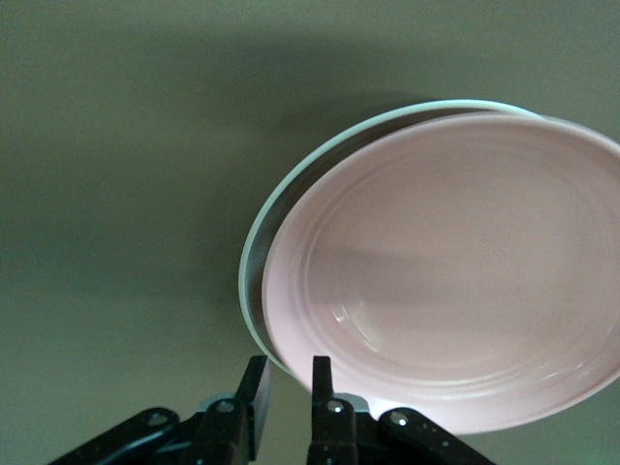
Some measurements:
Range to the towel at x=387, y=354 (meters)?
not visible

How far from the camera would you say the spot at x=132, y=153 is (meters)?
0.177

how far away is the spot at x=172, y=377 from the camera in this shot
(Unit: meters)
0.265

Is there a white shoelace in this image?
no

